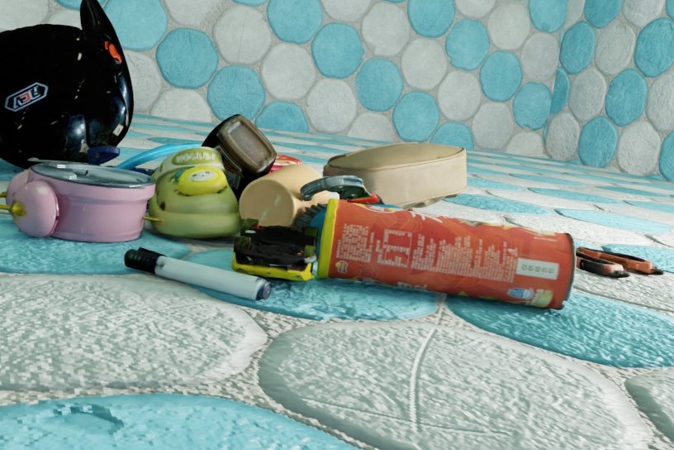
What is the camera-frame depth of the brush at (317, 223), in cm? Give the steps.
Opposite edges: (314, 253), (400, 207)
True span across the line of sight ≈ 9.8 cm
Span in the image = √((400 − 314)² + (253 − 207)²) = 98 px
Focal length ≈ 760 px
Distance = focal length × true span ÷ span in the image = 760 × 9.8 ÷ 98 = 76.0 cm
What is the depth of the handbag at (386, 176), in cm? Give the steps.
Opposite edges: (323, 175), (467, 175)
True span across the line of sight ≈ 20.8 cm
Span in the image = 467 − 323 = 144 px
Distance = focal length × true span ÷ span in the image = 760 × 20.8 ÷ 144 = 109.8 cm
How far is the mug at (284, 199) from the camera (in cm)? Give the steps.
Opposite edges: (239, 213), (322, 175)
True span across the line of sight ≈ 9.6 cm
Span in the image = √((322 − 239)² + (213 − 175)²) = 91 px
Distance = focal length × true span ÷ span in the image = 760 × 9.6 ÷ 91 = 80.2 cm
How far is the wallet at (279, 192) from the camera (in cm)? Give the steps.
Opposite edges: (239, 198), (329, 194)
True span across the line of sight ≈ 11.8 cm
Span in the image = √((329 − 239)² + (198 − 194)²) = 90 px
Distance = focal length × true span ÷ span in the image = 760 × 11.8 ÷ 90 = 99.6 cm
